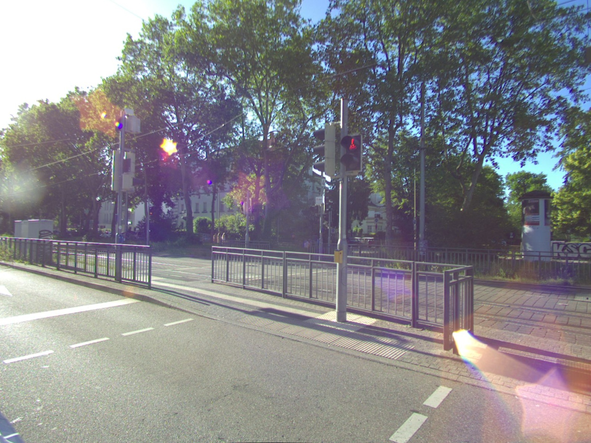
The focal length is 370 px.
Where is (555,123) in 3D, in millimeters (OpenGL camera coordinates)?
(13678, 5004, -20285)

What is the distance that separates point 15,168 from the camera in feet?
140

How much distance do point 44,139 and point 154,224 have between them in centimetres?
1466

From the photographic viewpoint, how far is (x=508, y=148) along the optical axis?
68.7ft

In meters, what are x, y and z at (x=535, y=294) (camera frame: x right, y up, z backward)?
(5.80, -1.71, -9.31)

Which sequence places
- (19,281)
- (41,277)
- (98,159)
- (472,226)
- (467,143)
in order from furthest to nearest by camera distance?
(98,159) → (467,143) → (472,226) → (41,277) → (19,281)

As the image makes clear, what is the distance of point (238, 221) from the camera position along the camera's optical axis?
5922 cm

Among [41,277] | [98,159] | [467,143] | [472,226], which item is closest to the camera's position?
[41,277]

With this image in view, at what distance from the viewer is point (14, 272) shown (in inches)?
476

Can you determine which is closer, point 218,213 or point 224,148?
point 224,148

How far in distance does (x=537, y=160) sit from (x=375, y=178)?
71.2 ft

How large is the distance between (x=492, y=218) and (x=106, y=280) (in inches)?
758

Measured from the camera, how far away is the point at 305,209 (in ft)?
173

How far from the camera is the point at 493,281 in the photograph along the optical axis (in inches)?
451

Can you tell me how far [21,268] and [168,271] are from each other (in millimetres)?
5121

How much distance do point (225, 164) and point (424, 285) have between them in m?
28.0

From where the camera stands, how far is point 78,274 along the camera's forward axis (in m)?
10.8

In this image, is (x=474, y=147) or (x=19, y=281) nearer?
(x=19, y=281)

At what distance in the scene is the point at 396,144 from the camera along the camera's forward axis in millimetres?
28136

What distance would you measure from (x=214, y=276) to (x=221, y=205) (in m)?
51.9

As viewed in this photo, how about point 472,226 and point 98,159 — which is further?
point 98,159

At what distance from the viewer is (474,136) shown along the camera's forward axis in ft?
71.9

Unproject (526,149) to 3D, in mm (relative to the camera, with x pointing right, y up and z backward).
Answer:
(13897, 4241, -23102)
